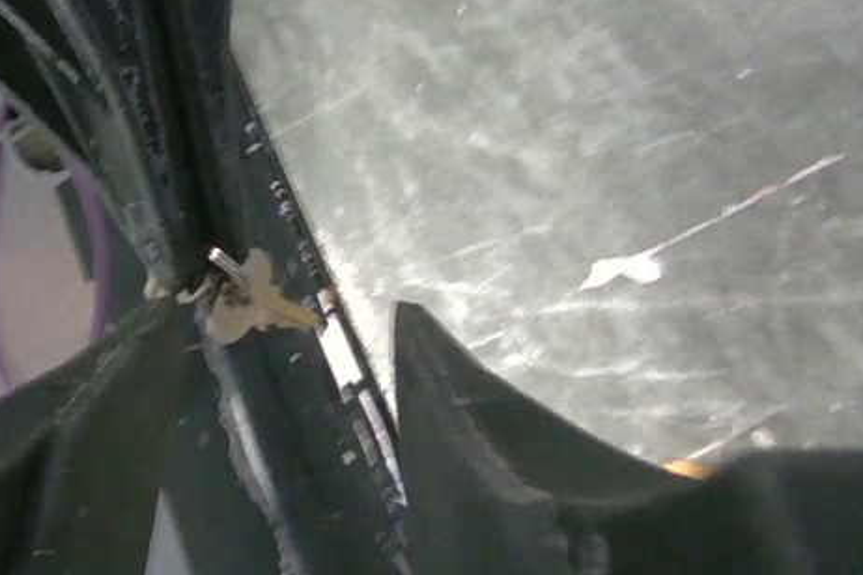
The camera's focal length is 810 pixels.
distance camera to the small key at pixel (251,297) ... 0.15 m
